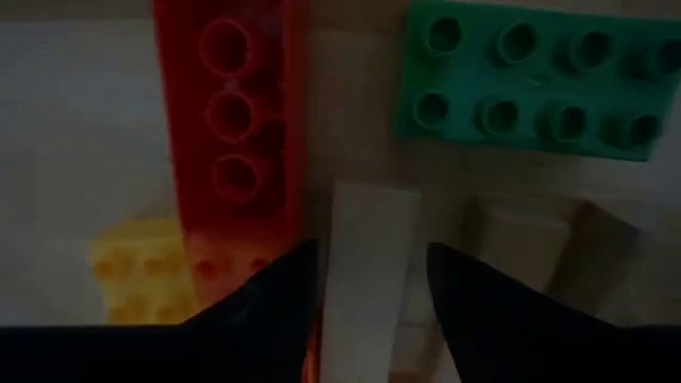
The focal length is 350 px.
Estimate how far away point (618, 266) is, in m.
0.10
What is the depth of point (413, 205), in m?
0.11
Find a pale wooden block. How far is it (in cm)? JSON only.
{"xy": [368, 265], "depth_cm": 11.2}
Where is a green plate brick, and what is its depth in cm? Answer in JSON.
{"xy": [527, 79], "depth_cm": 8.2}
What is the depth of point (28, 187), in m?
0.12
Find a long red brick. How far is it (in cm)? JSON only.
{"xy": [236, 127], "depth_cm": 9.1}
